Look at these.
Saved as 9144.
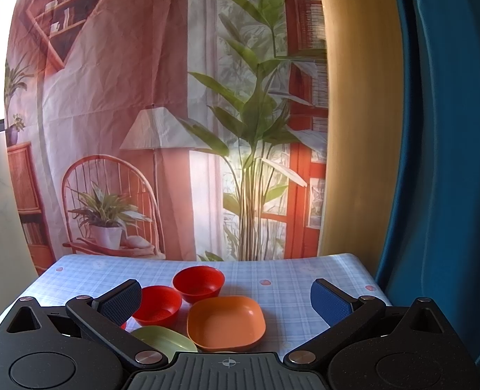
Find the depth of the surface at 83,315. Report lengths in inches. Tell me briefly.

Maybe 2.7 inches.

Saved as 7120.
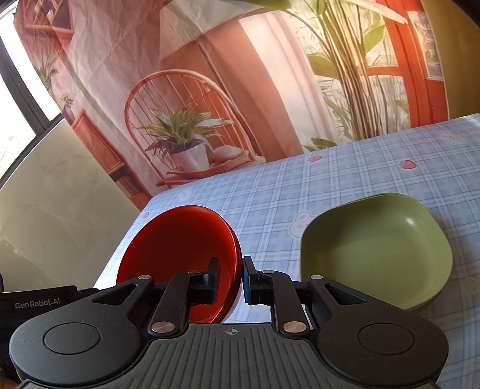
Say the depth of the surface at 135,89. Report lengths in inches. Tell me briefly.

Maybe 22.0 inches.

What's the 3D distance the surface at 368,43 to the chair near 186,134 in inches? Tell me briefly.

Roughly 21.2 inches in a straight line.

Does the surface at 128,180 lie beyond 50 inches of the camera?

No.

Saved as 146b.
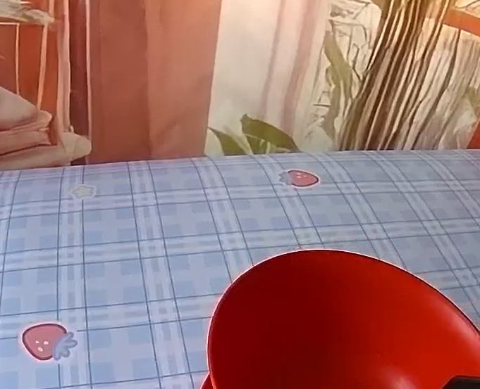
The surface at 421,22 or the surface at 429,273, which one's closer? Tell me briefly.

Pretty sure it's the surface at 429,273.

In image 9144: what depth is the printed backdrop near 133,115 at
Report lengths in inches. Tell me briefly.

I'd estimate 28.8 inches.

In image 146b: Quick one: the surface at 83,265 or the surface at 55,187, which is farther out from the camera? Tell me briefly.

The surface at 55,187, I'd say.

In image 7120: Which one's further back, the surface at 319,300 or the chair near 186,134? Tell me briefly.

Farther: the chair near 186,134

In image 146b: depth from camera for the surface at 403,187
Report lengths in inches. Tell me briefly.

Its depth is about 15.5 inches.

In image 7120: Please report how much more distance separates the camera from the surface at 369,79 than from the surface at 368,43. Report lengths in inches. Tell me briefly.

By about 2.2 inches.

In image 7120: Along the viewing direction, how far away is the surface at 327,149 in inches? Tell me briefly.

I'd estimate 16.4 inches.

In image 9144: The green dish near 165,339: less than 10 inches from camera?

No.

